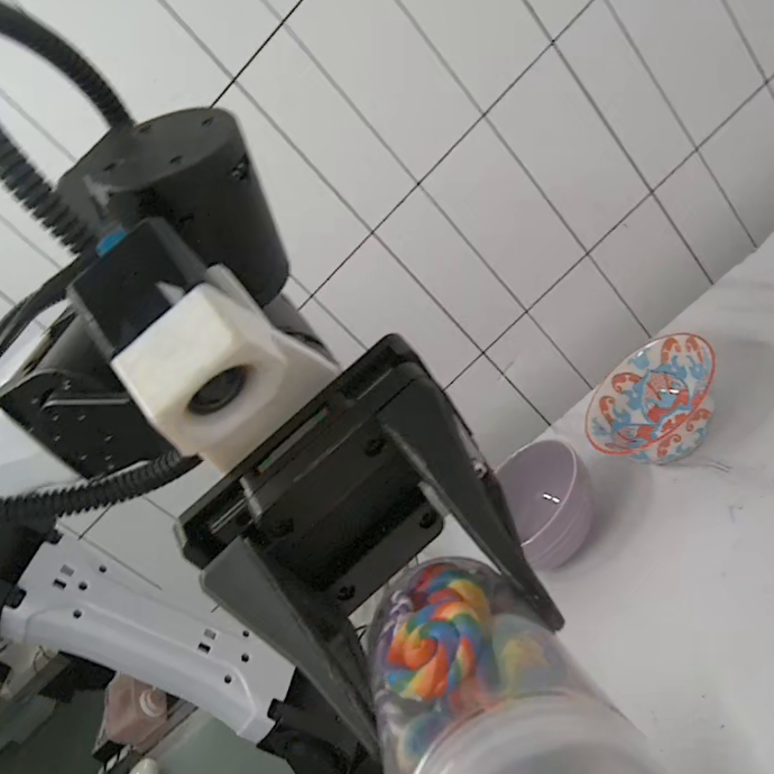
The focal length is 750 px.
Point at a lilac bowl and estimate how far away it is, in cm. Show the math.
Pixel: (542, 477)
Endpoints: (530, 444), (571, 556)
Apparent span = √((571 − 530)² + (556 − 444)²) = 119 px
Real span ≈ 10.7 cm
Distance = focal length × real span ÷ apparent span = 750 × 10.7 ÷ 119 = 67.4 cm
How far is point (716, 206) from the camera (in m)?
0.767
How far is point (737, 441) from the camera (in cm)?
60.8
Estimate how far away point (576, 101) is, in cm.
69.8
